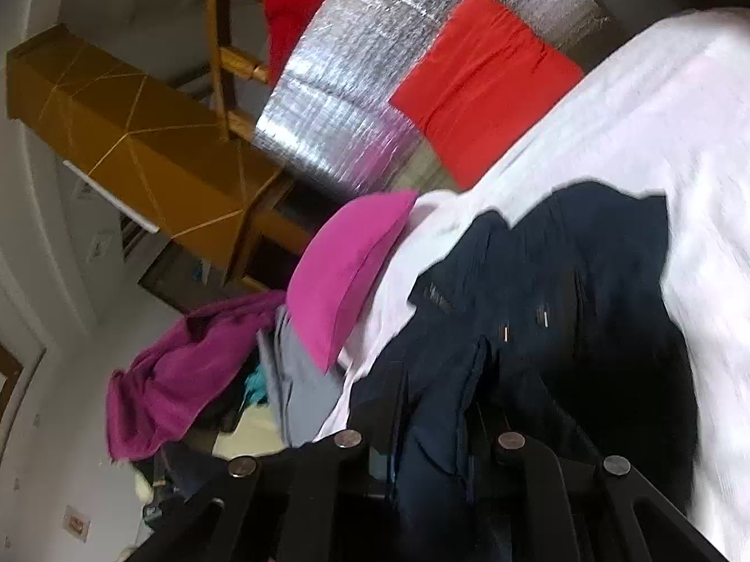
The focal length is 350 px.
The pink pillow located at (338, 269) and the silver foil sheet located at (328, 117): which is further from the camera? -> the silver foil sheet
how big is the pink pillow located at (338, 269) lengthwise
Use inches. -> about 13.4 inches
